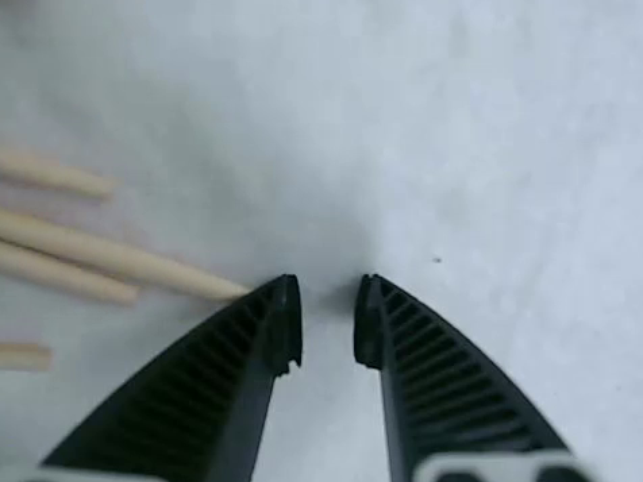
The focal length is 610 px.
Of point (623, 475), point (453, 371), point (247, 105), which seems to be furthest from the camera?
point (623, 475)

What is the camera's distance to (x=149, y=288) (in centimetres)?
14.1

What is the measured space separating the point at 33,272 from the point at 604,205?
13.8 cm

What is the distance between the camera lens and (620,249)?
16.3 centimetres

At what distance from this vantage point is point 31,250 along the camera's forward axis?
134 millimetres

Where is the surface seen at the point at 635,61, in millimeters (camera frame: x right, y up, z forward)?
(78, 45, 148)

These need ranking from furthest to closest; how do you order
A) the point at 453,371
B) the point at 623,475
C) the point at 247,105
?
the point at 623,475 > the point at 247,105 > the point at 453,371

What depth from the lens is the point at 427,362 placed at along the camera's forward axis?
0.337ft

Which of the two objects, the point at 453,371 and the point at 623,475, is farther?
the point at 623,475

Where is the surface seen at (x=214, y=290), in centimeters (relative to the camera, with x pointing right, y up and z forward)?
(-2.5, -1.1, 14.0)

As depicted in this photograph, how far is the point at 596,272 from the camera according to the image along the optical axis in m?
0.16

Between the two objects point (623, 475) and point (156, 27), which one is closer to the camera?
point (156, 27)

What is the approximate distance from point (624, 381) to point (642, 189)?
0.188 ft

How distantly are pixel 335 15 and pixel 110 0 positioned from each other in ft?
0.16

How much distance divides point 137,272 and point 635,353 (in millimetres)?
138

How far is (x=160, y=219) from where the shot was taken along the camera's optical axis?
0.14 meters

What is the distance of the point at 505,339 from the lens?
16.6cm

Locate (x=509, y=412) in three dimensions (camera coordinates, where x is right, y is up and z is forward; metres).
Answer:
(0.028, -0.025, 0.091)

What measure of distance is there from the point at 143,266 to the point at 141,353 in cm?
2.3

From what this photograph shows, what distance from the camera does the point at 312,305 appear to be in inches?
6.05

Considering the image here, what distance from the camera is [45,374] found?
5.64 inches

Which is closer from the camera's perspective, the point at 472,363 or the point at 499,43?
the point at 472,363

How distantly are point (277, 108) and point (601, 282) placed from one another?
9.9 centimetres
